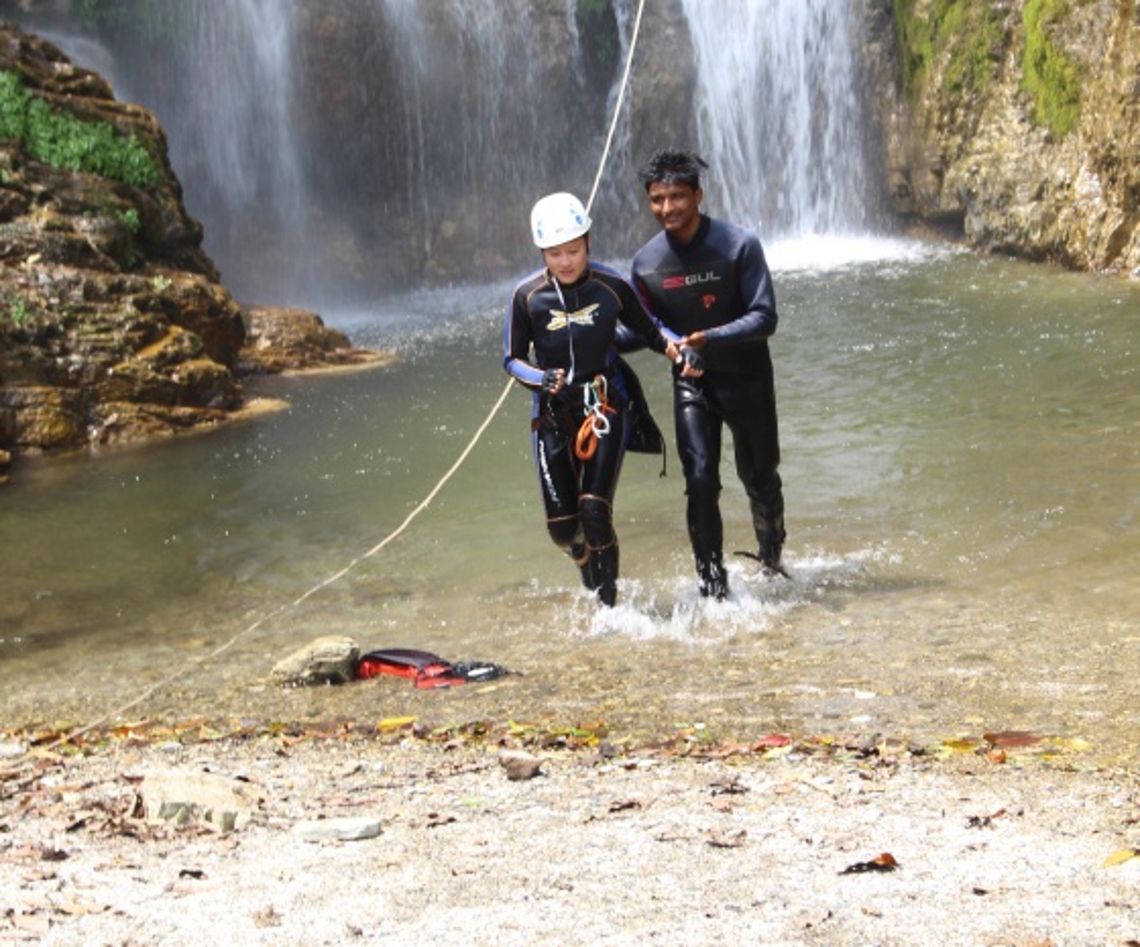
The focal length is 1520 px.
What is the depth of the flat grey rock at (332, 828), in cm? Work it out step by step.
Edges: (292, 831), (382, 828)
Physical size ≈ 25.3 cm
Size in the image = √((382 - 292)² + (831 - 828)²) = 90 px
Depth = focal length · physical size / size in the image = 1520 · 25.3 / 90 = 427.3 cm
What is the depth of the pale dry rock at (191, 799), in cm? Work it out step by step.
Edges: (138, 793), (258, 805)
Physical size ≈ 36.4 cm
Size in the image = √((258 - 138)² + (805 - 793)²) = 121 px
Depth = focal length · physical size / size in the image = 1520 · 36.4 / 121 = 457.3 cm
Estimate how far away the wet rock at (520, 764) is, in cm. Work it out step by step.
Edges: (498, 762), (541, 762)
Physical size ≈ 13.6 cm
Size in the image = 541 - 498 = 43 px
Depth = focal length · physical size / size in the image = 1520 · 13.6 / 43 = 480.7 cm
